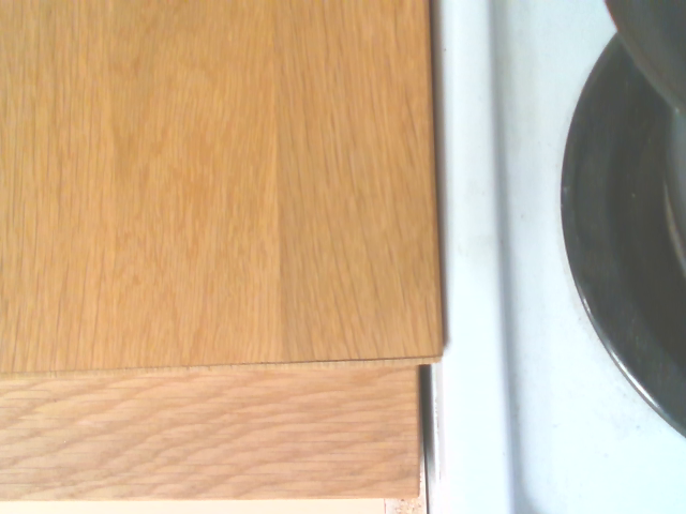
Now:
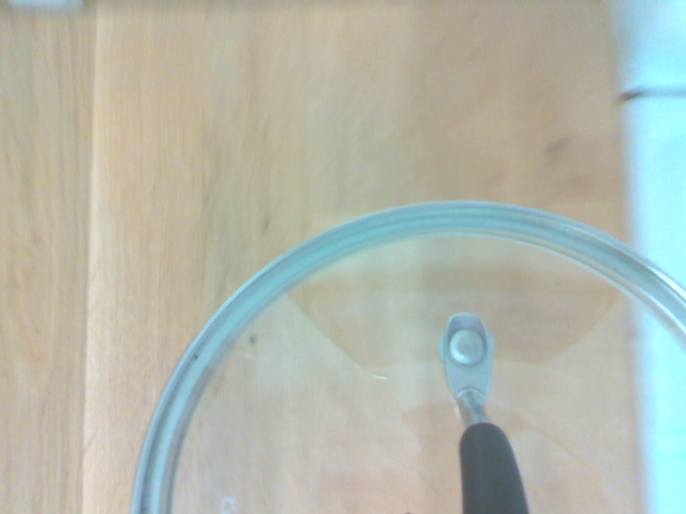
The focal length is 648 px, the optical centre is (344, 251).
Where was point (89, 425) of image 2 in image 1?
out of view
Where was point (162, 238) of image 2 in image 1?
out of view
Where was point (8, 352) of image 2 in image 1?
out of view
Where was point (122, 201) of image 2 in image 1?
out of view
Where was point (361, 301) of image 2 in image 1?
out of view
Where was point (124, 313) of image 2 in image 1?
out of view
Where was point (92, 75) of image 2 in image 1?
out of view
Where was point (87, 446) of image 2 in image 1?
out of view
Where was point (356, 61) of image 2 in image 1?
out of view
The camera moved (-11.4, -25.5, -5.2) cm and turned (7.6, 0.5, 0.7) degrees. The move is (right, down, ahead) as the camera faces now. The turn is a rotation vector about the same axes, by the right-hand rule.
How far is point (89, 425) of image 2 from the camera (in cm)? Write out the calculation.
Same point in image 1: out of view, so can't triangulate
Depth by eye ~ 30.1 cm
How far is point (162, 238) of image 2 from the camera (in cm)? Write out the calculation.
Same point in image 1: out of view, so can't triangulate
Depth by eye ~ 31.3 cm
